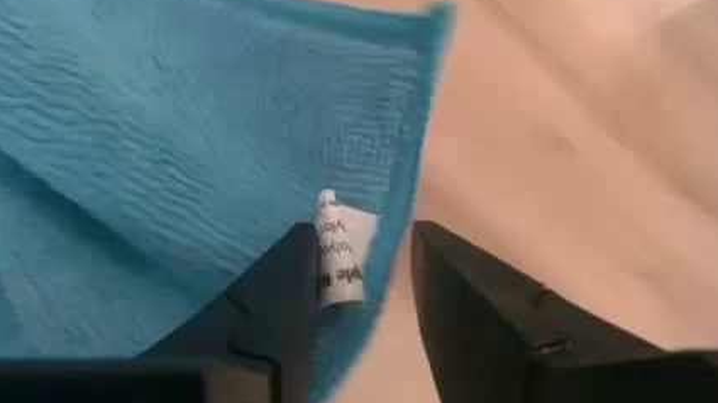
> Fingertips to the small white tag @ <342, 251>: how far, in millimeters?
5 mm.
